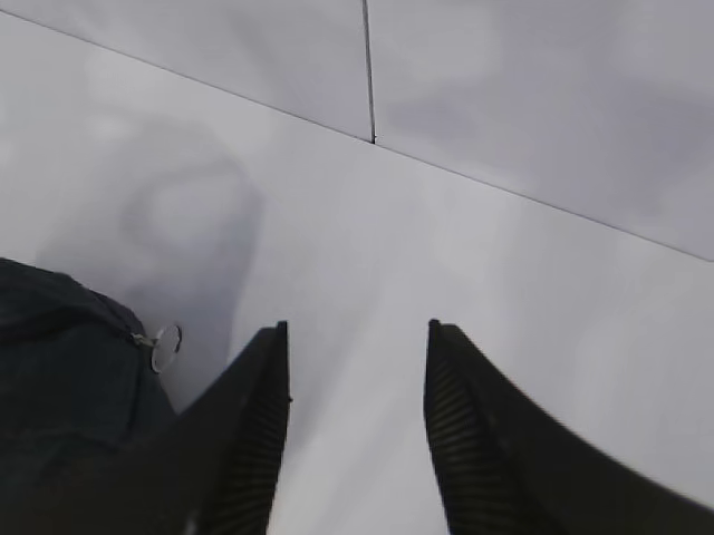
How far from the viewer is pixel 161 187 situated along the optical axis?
0.42 meters

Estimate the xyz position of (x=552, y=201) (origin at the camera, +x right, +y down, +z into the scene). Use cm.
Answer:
(13.6, -3.2, 38.7)

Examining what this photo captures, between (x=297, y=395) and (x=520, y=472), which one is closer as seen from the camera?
(x=520, y=472)

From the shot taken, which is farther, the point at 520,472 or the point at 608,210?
the point at 608,210

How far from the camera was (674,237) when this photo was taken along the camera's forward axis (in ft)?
1.19

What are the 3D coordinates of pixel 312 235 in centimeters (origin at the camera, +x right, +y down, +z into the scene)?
(-3.4, -0.8, 39.9)

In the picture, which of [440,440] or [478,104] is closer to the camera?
[440,440]

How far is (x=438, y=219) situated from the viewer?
399 mm

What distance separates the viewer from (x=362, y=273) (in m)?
0.39

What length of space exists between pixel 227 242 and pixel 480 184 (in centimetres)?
19.2

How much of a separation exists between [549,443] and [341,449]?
0.947ft

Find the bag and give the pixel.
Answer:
(55, 378)

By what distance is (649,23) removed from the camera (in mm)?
233

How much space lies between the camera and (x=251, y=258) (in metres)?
0.39

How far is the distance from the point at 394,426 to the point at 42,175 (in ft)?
1.07

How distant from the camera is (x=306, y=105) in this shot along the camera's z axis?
1.374 ft

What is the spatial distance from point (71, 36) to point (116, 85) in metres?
0.07

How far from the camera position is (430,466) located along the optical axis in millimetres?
335
